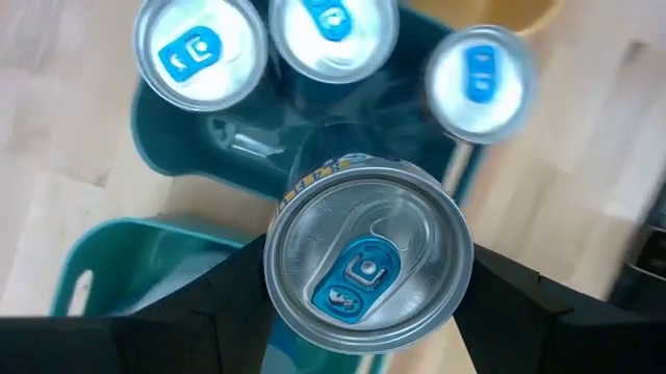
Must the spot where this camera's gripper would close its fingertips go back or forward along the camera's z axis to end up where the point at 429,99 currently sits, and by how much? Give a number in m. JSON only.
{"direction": "forward", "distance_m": 0.043}

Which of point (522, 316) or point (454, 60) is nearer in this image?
point (522, 316)

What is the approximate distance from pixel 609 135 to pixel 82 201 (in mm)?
463

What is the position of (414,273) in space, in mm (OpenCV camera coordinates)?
(20, 21, 86)

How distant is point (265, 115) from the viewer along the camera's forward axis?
10.55 inches

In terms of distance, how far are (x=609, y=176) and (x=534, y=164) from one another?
8.0cm

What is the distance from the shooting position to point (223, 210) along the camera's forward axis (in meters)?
0.278

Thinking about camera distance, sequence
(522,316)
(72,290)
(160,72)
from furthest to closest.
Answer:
(72,290)
(160,72)
(522,316)

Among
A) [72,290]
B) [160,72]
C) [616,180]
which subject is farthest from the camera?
[616,180]

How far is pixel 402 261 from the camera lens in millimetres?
85

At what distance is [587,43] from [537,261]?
203 mm

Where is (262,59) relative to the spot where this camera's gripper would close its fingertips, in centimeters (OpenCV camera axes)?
(-4.1, -7.4, 3.1)

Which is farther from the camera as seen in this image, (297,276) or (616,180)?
(616,180)

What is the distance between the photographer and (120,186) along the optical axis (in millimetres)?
266

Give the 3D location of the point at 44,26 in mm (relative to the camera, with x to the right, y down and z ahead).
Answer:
(-214, -120, 245)

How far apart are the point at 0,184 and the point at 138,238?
0.367 feet

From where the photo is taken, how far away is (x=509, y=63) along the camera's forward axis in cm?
15.1

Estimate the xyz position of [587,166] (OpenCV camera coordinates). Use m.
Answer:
(0.236, -0.022, 0.313)

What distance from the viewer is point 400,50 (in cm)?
24.0

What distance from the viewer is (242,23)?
137 millimetres

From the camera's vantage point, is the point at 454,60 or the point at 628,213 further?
the point at 628,213

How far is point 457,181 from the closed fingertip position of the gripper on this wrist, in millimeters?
140

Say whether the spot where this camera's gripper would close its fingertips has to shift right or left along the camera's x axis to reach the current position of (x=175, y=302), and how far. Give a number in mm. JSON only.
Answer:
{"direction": "left", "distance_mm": 40}

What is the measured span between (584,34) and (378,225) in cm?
33.4

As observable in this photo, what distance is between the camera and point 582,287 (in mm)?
330

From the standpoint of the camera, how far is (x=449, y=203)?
8.0cm
